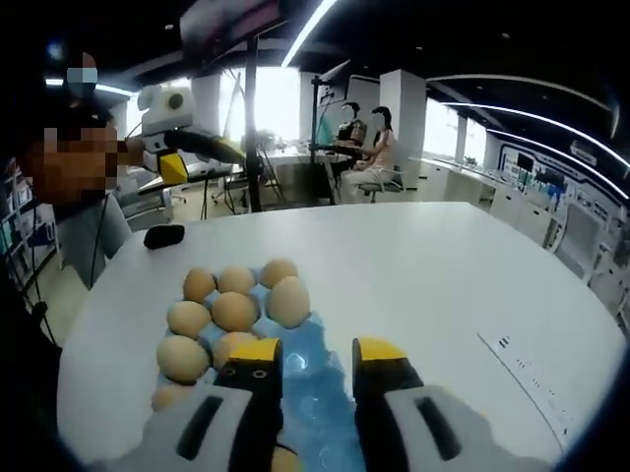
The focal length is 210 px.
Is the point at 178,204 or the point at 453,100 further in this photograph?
the point at 453,100

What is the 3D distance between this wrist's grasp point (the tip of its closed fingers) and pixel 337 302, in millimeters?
113

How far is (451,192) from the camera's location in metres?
2.40

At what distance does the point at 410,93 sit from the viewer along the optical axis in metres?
2.94

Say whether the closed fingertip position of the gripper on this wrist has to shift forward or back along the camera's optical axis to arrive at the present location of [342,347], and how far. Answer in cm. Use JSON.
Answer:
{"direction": "forward", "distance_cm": 5.5}

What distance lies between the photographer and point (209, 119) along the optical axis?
10.308 feet

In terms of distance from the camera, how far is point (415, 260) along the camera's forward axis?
32.2cm

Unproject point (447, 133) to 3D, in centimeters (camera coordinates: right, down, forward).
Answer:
(356.7, -300.0, 430.6)

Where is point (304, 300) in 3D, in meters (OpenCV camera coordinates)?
(-0.012, 0.051, 0.175)

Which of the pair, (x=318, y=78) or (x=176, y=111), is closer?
(x=176, y=111)

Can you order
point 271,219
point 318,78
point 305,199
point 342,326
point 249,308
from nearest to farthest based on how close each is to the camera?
point 249,308, point 342,326, point 271,219, point 318,78, point 305,199

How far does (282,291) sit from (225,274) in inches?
2.74

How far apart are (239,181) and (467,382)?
2.07 m

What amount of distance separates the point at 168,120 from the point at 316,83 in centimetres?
155.5

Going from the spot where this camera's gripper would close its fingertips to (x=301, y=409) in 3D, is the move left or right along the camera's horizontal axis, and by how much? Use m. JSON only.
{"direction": "left", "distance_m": 0.022}

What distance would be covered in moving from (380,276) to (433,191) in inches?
113.46

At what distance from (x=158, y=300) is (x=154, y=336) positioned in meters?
0.07

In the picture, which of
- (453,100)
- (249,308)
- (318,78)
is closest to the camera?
(249,308)

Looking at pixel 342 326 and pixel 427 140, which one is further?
pixel 427 140

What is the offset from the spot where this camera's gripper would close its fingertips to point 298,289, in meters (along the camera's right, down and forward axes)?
(-0.028, -0.013, 0.052)

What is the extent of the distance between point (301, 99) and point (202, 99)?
6.721 ft

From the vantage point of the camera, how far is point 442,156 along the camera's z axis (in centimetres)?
455.9

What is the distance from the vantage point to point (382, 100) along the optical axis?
11.091 feet

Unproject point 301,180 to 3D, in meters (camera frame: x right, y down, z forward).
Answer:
(-0.172, -0.648, 2.115)

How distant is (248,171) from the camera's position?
1.973 feet

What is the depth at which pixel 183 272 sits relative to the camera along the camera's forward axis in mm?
269

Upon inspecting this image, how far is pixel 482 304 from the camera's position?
219 millimetres
